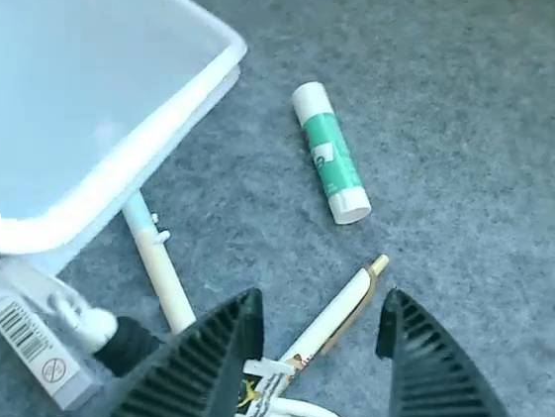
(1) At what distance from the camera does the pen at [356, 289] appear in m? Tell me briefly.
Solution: 0.223 metres, roughly.
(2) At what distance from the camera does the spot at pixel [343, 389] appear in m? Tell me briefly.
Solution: 0.210 metres, roughly.
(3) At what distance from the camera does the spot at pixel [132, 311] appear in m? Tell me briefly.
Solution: 0.225 metres, roughly.
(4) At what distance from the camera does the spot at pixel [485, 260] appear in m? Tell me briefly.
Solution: 0.236 metres, roughly.
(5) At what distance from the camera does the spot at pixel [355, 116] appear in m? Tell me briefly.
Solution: 0.274 metres, roughly.
